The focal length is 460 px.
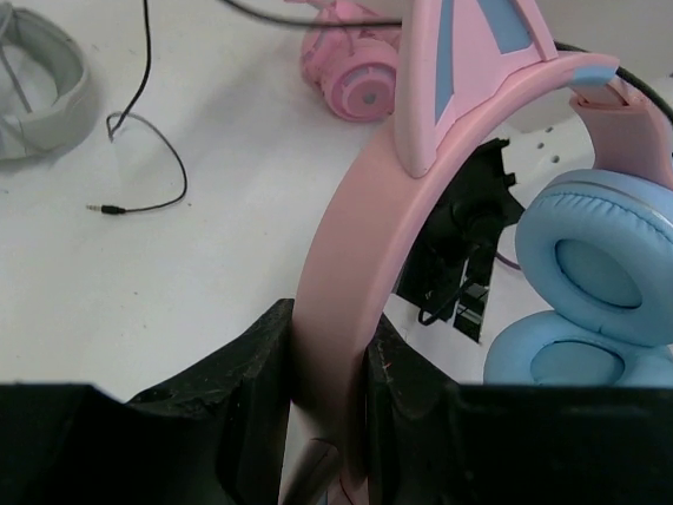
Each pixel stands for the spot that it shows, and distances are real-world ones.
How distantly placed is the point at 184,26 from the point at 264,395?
1.998 feet

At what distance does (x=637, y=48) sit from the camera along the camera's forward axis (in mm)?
596

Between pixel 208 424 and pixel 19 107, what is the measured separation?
0.516m

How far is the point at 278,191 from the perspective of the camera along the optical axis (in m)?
0.526

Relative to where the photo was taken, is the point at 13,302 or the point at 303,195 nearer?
the point at 13,302

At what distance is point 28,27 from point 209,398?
20.92 inches

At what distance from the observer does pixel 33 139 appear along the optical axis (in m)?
0.400

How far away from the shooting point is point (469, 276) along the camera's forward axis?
22.04 inches

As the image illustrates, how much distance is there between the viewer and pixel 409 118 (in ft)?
0.325

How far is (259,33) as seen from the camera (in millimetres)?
634

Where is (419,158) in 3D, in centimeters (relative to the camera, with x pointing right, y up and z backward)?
(1.8, 2.0, -10.1)

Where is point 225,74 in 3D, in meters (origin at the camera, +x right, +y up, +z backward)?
(-0.136, 0.218, -0.576)

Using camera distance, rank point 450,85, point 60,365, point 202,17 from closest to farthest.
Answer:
point 450,85, point 60,365, point 202,17

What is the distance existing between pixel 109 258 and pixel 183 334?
9.6 centimetres

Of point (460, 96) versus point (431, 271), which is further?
point (431, 271)

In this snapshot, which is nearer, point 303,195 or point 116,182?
point 116,182

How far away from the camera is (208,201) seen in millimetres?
486

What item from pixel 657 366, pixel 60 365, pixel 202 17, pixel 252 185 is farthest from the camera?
pixel 202 17

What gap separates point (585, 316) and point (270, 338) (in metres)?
0.163

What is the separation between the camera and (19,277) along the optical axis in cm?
38.5

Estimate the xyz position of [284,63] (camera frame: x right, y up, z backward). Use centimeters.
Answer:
(-7.0, 25.4, -62.6)

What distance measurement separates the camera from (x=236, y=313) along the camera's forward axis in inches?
17.40

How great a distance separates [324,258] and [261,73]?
54.5 cm
